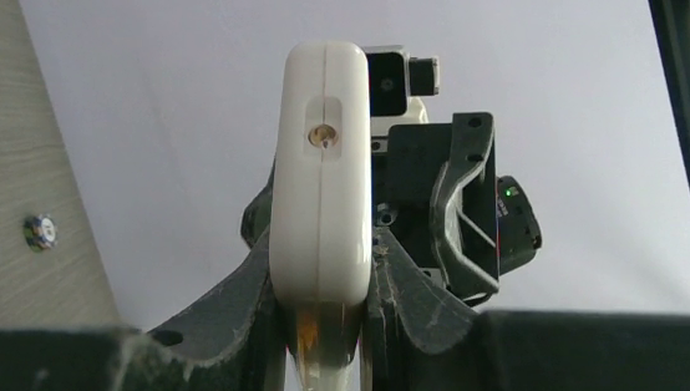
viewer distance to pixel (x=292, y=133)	9 cm
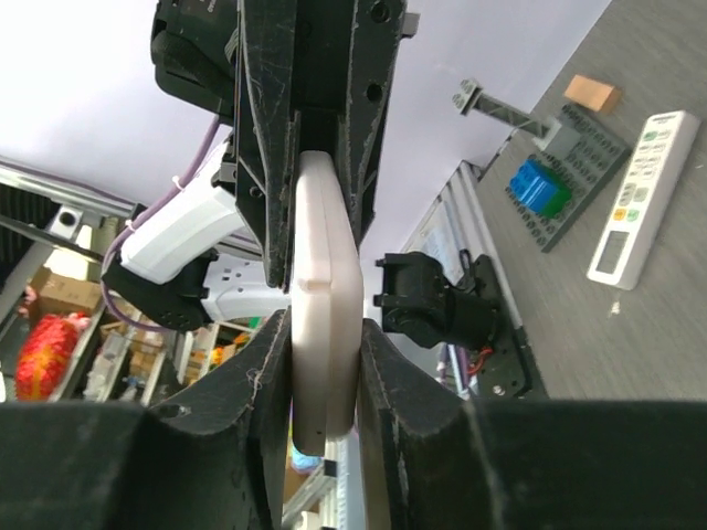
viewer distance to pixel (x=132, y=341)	378 cm
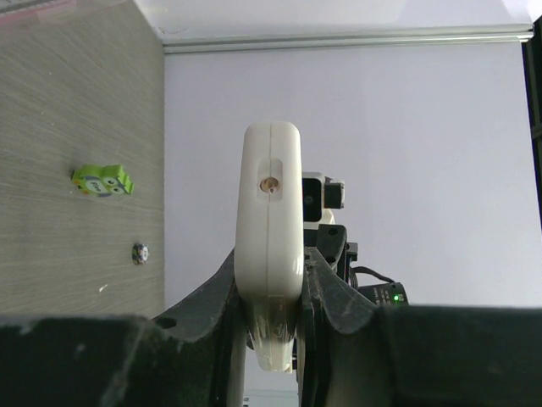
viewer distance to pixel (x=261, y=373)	87 cm
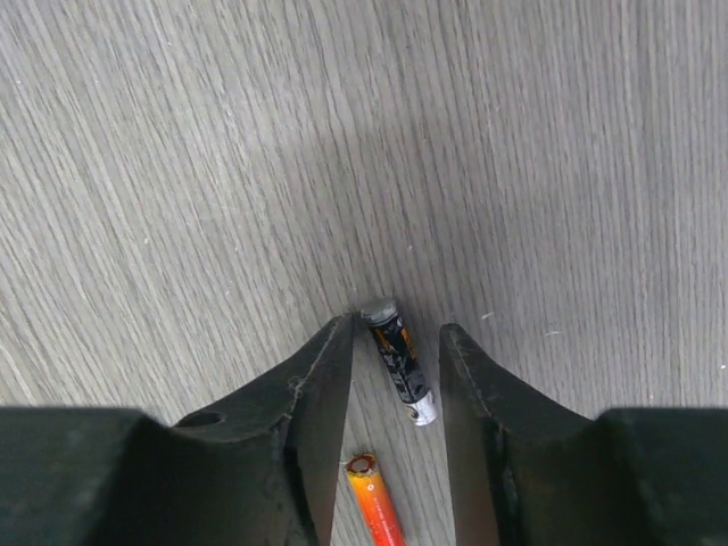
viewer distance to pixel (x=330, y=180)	14 cm
